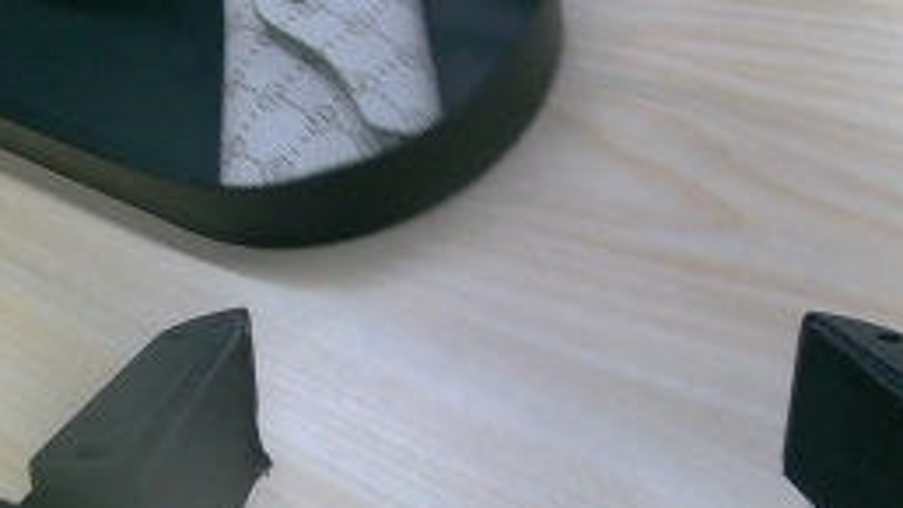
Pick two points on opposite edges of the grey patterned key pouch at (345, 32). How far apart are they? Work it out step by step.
Real span: about 6.0 cm
Edges: (224, 53), (421, 19)
Span in pixels = sqrt((421 - 224)^2 + (53 - 19)^2) = 200 px
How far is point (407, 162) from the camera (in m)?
0.192
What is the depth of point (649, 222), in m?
0.196
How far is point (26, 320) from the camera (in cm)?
22.0
